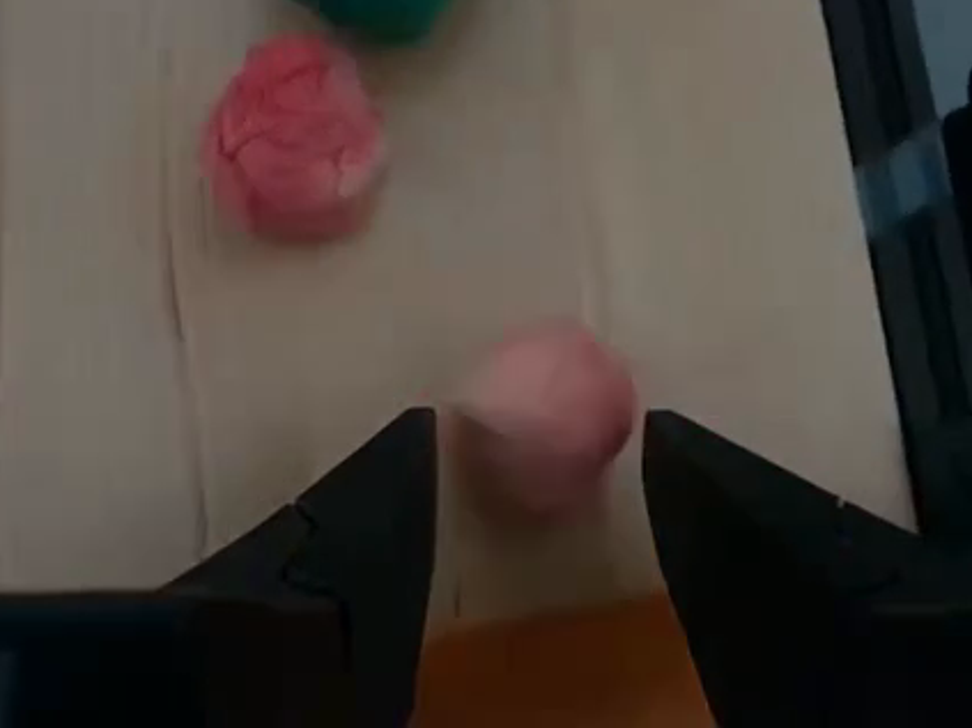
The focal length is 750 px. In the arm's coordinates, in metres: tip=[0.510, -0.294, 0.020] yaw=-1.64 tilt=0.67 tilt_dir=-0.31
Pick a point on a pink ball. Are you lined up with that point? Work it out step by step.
Pink ball: pixel (541, 412)
Going straight down, the gripper lands at: (538, 452)
Offset right in the image ≈ 0.001 m
Offset up in the image ≈ 0.006 m
Image right, in the arm's axes = (cos(yaw), sin(yaw)) = (cos(-1.64), sin(-1.64)) = (-0.069, -0.998)
Image up, in the arm's axes = (-sin(yaw), cos(yaw)) = (0.998, -0.069)
Move = offset right × image right + offset up × image up = 0.001 × (-0.069, -0.998) + 0.006 × (0.998, -0.069) = (0.006, -0.001) m
Goal = tip + move = (0.510, -0.294) + (0.006, -0.001) = (0.516, -0.295) m
Length of the move = √(0.006² + (-0.001)²) = 0.006 m
Lined up (within 0.02 m)? 0.006 < 0.02, so yes
